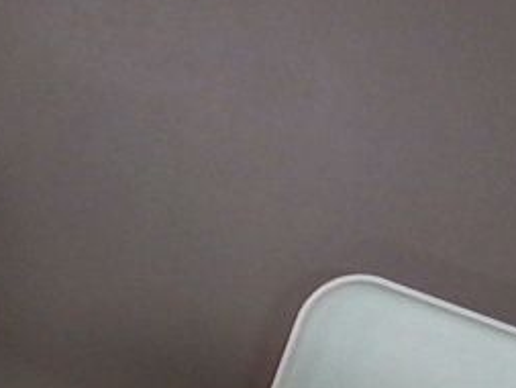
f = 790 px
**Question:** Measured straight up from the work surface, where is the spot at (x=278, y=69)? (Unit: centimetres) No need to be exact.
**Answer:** About 0 cm.

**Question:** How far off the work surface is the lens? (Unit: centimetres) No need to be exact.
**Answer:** About 42 cm.

